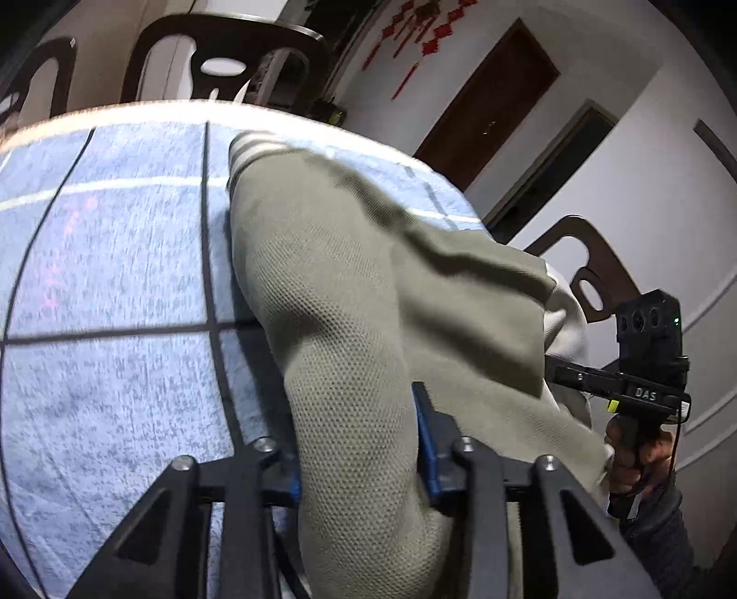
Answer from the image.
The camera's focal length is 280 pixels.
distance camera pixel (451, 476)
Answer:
2.9 in
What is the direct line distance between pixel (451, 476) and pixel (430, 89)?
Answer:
98.1 in
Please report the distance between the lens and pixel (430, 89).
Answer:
65.9 in
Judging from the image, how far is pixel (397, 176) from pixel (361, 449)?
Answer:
17.1 in
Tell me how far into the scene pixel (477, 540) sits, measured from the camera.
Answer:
1.8 in
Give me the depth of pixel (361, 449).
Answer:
2.9 in
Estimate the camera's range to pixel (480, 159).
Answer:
95.4 in
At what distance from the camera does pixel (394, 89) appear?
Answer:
75.2 in
